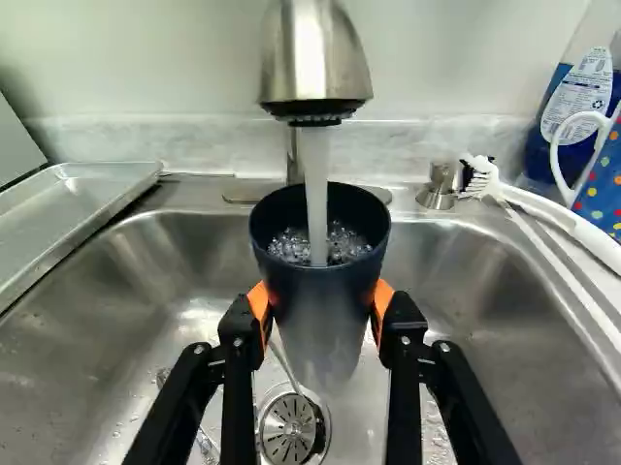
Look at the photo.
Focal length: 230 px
If I'm looking through this camera, how far away is the white brush at (553,215)? No need to be exact.
286 mm
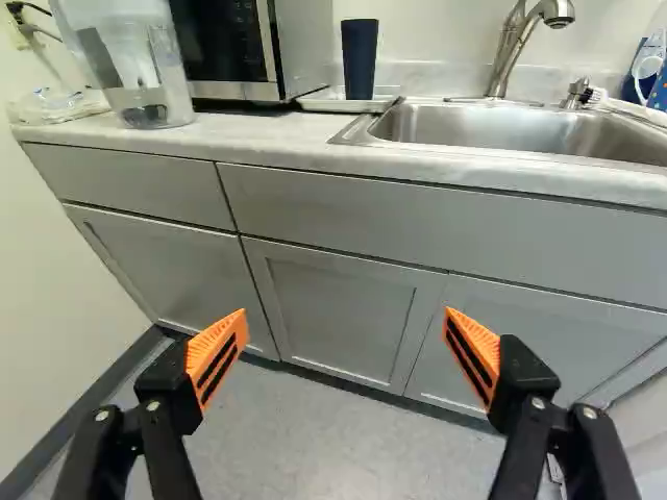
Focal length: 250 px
If I'm looking through this camera, how far away is point (313,40)? No need to be exact.
634 mm
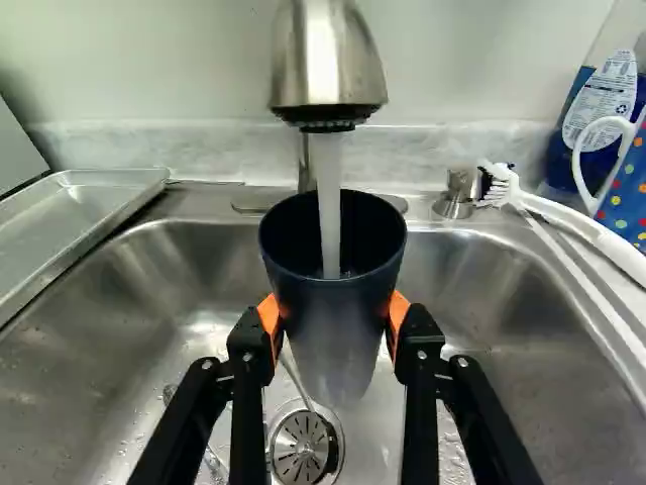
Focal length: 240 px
If I'm looking through this camera, how far away is point (115,100)? No need to be exact.
389 mm
